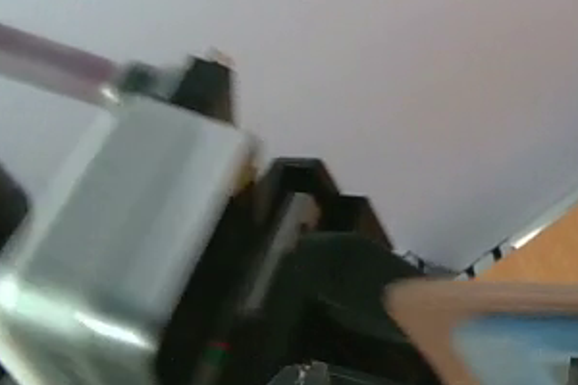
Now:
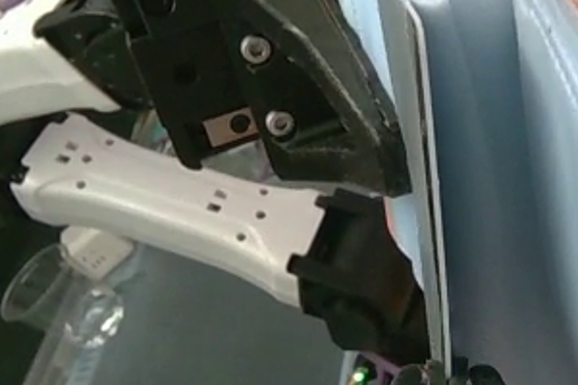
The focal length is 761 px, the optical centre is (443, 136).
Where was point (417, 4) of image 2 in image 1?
moved
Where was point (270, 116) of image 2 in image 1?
moved
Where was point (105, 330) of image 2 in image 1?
out of view
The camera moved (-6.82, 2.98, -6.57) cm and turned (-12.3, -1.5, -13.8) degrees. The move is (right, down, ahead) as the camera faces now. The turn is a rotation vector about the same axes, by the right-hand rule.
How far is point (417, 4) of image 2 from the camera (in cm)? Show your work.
Match in image 1: it moved, so can't triangulate
Depth ≈ 9.1 cm
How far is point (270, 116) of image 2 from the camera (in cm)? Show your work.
Match in image 1: it moved, so can't triangulate
Depth ≈ 19.3 cm
